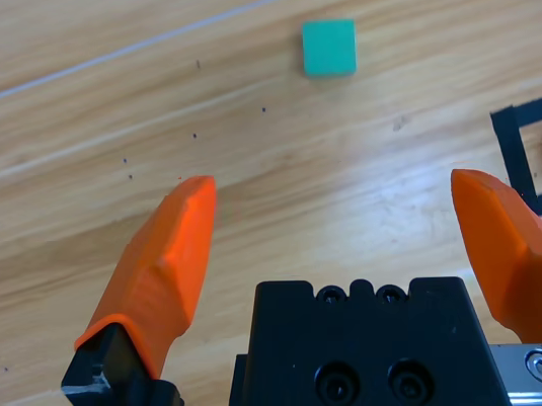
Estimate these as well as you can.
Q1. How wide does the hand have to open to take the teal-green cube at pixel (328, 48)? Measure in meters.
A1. ~0.041 meters

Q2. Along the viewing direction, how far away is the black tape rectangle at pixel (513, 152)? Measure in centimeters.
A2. ~35.1 centimeters

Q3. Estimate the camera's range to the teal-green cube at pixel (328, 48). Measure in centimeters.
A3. ~30.7 centimeters

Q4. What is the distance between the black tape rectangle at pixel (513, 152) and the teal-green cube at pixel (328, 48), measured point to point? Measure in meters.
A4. ~0.189 meters

